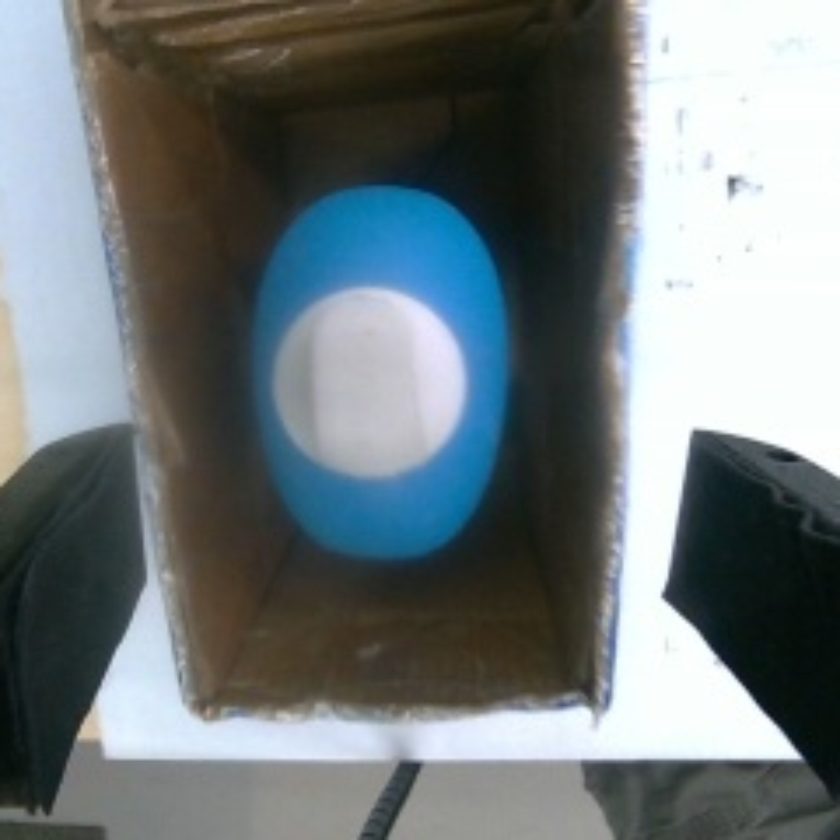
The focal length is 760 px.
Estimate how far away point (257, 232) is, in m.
0.25
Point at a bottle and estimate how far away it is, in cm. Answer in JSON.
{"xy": [379, 376], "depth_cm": 12.5}
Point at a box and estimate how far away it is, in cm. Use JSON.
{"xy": [166, 404], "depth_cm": 17.0}
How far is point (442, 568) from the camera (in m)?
0.25
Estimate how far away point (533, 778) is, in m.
1.12
